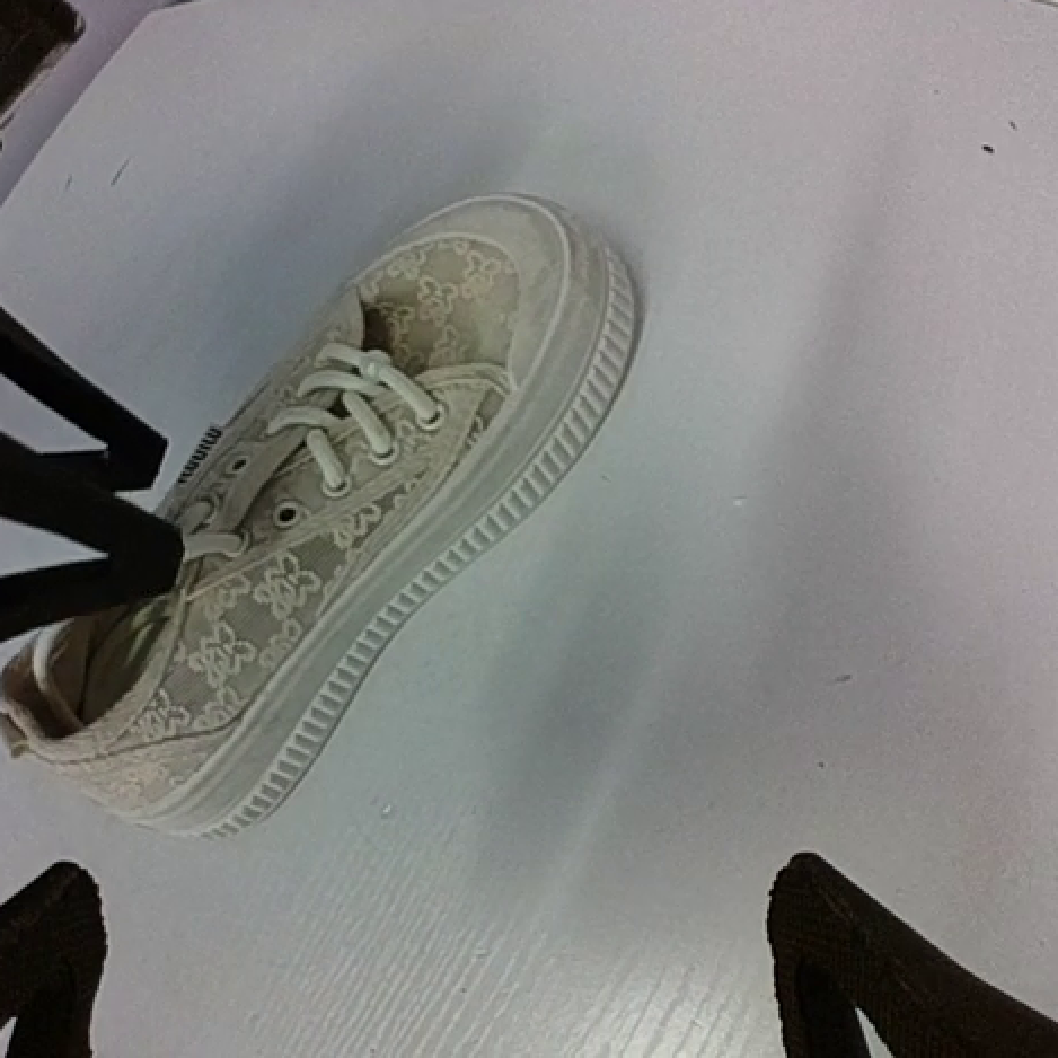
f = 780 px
Teleop here, how wide is the cream-white fabric sneaker so I can set the jaws (meters)? Answer in a sentence.
The width across the cream-white fabric sneaker works out to 0.080 m.

What's the range from the camera to the cream-white fabric sneaker (meters)? Answer in a sentence.
The camera sees the cream-white fabric sneaker at a depth of 0.220 m.

